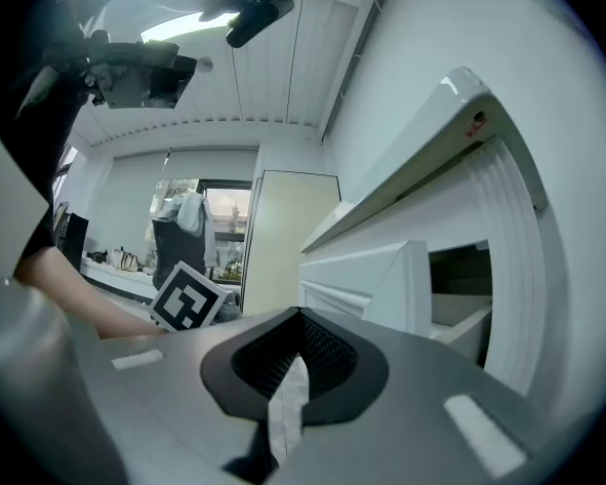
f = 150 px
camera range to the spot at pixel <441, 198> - 0.15 m
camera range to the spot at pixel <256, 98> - 1.65 m
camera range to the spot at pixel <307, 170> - 2.02 m
